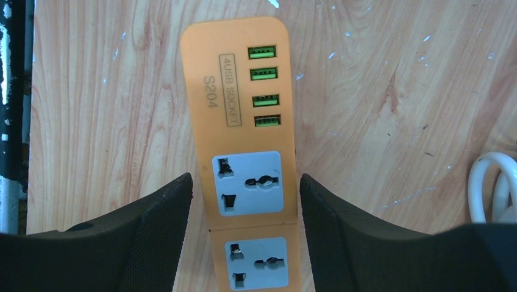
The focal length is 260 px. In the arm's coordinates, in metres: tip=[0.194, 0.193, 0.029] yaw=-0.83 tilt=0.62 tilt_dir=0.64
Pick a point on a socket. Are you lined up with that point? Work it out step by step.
Socket: pixel (246, 171)
Spot straight below the gripper: (245, 179)
Error right in the picture ≈ 0.000 m
Error up in the picture ≈ 0.009 m
Picture right, in the arm's axes = (cos(yaw), sin(yaw)) = (cos(-0.83), sin(-0.83)) = (0.675, -0.738)
Picture up, in the arm's axes = (-sin(yaw), cos(yaw)) = (0.738, 0.675)
Move = error right · picture right + error up · picture up = 0.000 · (0.675, -0.738) + 0.009 · (0.738, 0.675) = (0.007, 0.006) m
Goal = tip + move = (0.194, 0.193) + (0.007, 0.006) = (0.201, 0.199) m
Length of the move = √(0.007² + 0.006²) = 0.009 m
Lined up (within 0.02 m)? 0.009 < 0.02, so yes
